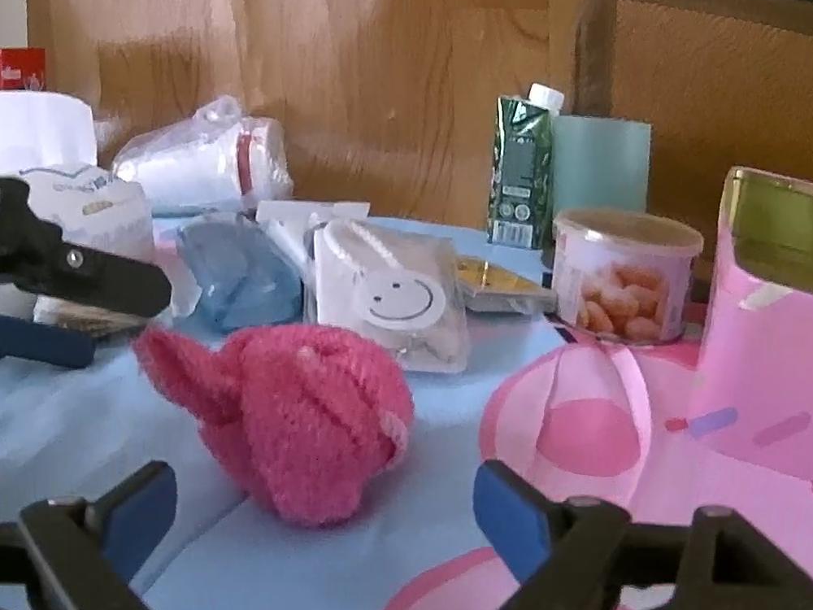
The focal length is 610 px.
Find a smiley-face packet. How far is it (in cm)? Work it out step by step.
Location: (393, 302)
Edges: (311, 289), (463, 302)
Apparent span = √((463 − 311)² + (302 − 289)²) = 153 px
Actual span ≈ 7.2 cm
Distance = focal length × actual span ÷ apparent span = 610 × 7.2 ÷ 153 = 28.7 cm
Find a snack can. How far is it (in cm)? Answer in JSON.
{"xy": [623, 276], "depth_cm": 27.5}
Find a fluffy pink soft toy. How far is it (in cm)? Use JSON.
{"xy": [310, 418], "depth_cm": 16.6}
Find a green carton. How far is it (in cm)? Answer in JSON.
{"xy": [525, 162], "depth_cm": 44.3}
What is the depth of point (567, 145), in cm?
41.9
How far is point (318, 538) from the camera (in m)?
0.174
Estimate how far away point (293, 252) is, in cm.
32.5
